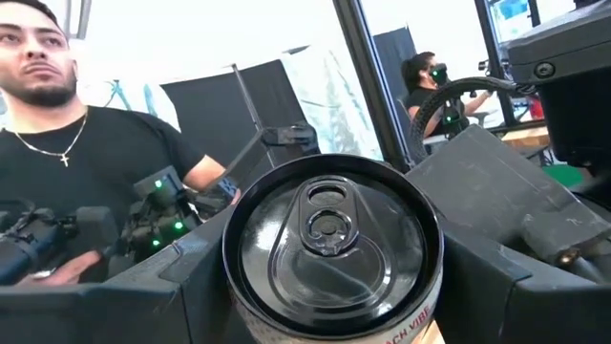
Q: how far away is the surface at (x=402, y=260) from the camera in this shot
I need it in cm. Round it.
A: 8 centimeters
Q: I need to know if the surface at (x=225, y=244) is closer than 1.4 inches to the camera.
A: Nope
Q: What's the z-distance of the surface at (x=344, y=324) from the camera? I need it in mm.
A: 71 millimeters
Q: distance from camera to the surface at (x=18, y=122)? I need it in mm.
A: 563 millimeters
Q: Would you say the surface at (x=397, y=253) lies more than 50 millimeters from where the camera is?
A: Yep
